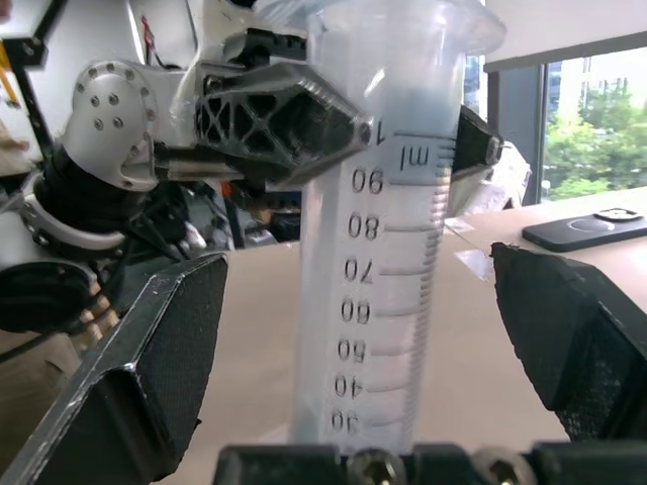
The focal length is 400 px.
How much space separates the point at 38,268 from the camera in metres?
0.253

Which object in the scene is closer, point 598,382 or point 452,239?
point 598,382

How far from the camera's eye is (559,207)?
2.041 ft

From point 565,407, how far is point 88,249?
27.8 centimetres

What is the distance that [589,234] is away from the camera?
0.486 metres

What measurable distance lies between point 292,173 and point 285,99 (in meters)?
0.018

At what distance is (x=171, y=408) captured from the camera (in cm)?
6.9

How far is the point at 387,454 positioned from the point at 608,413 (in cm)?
4.0

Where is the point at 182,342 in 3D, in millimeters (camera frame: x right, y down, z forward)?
(-25, 19, 74)

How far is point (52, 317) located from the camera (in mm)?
269

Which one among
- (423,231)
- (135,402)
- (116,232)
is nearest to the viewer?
(135,402)

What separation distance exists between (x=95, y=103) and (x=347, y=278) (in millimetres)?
194

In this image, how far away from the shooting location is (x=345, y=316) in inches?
4.12

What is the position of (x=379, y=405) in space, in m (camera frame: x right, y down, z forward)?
(0.018, 0.047, 0.113)

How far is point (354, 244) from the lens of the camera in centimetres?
10.6

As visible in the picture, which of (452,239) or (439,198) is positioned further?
(452,239)

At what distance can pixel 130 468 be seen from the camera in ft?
0.208

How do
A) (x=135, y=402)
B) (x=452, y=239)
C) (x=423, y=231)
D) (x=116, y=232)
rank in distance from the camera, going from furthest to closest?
(x=452, y=239) → (x=116, y=232) → (x=423, y=231) → (x=135, y=402)

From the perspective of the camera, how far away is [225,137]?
106 millimetres

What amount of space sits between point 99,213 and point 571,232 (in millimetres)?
525

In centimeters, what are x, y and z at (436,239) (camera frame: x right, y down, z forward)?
(3.3, 0.0, 11.1)

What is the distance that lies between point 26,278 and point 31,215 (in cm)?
4.0
